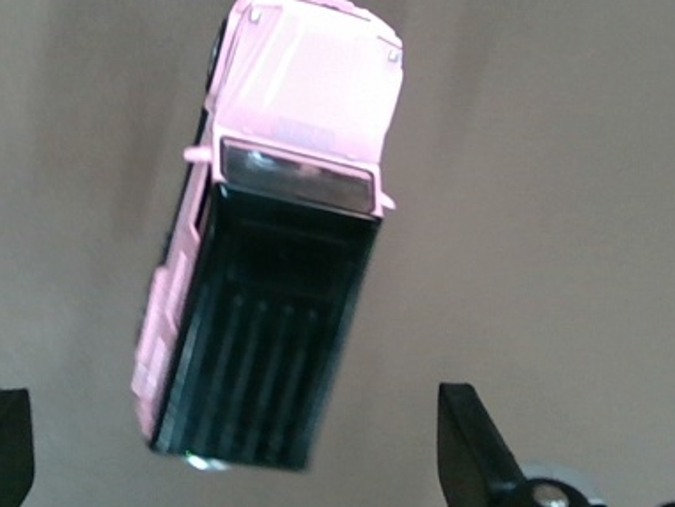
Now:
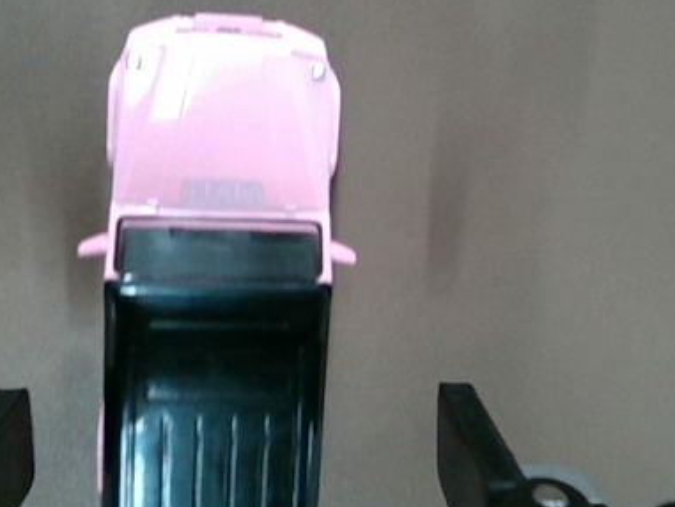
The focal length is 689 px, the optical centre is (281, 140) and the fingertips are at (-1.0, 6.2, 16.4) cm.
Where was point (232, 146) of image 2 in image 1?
[318, 99]
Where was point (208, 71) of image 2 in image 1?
[310, 36]
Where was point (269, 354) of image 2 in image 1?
[326, 261]
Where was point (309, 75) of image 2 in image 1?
[386, 56]
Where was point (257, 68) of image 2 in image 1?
[350, 42]
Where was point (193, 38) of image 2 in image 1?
[303, 7]
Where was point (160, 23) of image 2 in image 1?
out of view
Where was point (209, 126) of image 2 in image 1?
[303, 80]
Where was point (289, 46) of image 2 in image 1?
[375, 31]
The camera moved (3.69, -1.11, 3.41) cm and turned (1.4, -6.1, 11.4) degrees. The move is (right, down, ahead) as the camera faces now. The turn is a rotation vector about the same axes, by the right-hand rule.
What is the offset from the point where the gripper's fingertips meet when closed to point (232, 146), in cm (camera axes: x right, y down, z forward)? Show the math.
Same point in image 1: (318, 99)
Lens distortion: small
Without the rotation = (318, 99) rotated by (-1.4, 6.1, -11.4) degrees = (384, 102)
Shift in x = 384 - 232 = 152 px
Pixels from centre = 384 - 281 = 103 px
Depth = (focal length · move right - pixels from centre · move ahead) / shift = (689 · 3.69 - 103 · 3.41) / 152 = (2542.41 - 351.23) / 152 = 2191.18 / 152 = 14.4 cm
Right of the camera = (x - centre x) · depth / focal length = (232 - 281) · 14.4 / 689 = -1.0 cm
Down from the camera = (y - centre y) · depth / focal length = (146 - 140) · 14.4 / 689 = 0.1 cm
From the fingertips = (right, down, depth) - fingertips = (-1.0, 0.1, 14.4) - (-1.0, 6.2, 16.4) = (0.0, -6.1, -2.0) cm
If I closed now, would that point be between the fingertips? no
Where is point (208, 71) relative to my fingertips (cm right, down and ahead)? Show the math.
Same point in image 1: (310, 36)
Lens distortion: small
Without the rotation = (310, 36) rotated by (-1.4, 6.1, -11.4) degrees = (364, 41)
Shift in x = 364 - 208 = 156 px
Pixels from centre = 364 - 281 = 83 px
Depth = (focal length · move right - pixels from centre · move ahead) / shift = (689 · 3.69 - 83 · 3.41) / 156 = (2542.41 - 283.03) / 156 = 2259.38 / 156 = 14.5 cm
Right of the camera = (x - centre x) · depth / focal length = (208 - 281) · 14.5 / 689 = -1.5 cm
Down from the camera = (y - centre y) · depth / focal length = (71 - 140) · 14.5 / 689 = -1.5 cm
From the fingertips = (right, down, depth) - fingertips = (-1.5, -1.5, 14.5) - (-1.0, 6.2, 16.4) = (-0.5, -7.7, -1.9) cm
If I closed now, would that point be between the fingertips? no
